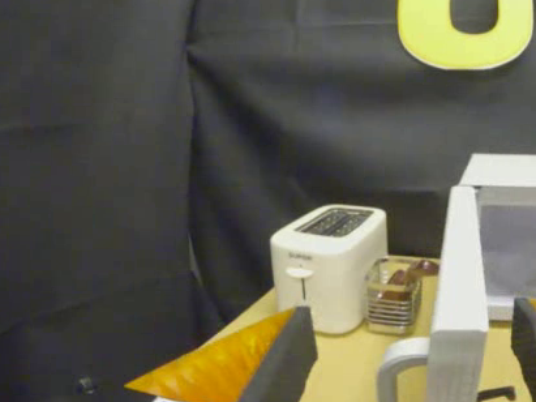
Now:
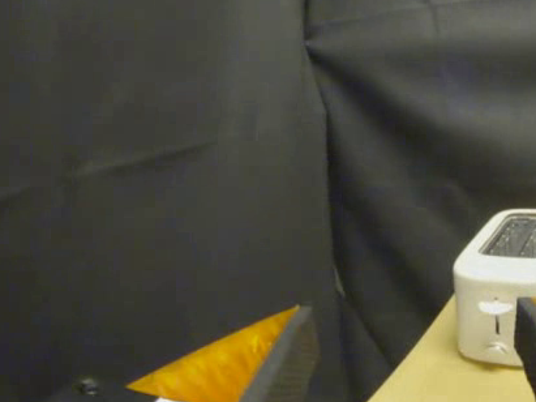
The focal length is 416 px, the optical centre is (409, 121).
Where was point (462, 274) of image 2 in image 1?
[276, 245]
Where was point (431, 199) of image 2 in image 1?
[273, 191]
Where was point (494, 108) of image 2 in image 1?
[333, 119]
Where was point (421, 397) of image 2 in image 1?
hidden
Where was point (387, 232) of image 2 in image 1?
[236, 222]
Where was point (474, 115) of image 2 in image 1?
[315, 123]
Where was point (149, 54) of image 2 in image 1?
[58, 41]
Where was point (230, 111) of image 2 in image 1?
[113, 98]
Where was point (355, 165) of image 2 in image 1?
[212, 158]
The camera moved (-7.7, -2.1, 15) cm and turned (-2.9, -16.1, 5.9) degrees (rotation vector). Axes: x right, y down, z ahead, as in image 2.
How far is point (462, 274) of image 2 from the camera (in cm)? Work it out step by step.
Match in image 1: (276, 245)
Lens distortion: too large to triangulate
Depth by eye ≈ 48.5 cm
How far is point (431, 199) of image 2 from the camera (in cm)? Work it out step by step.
Match in image 1: (273, 191)
Lens distortion: too large to triangulate
Depth by eye ≈ 89.8 cm
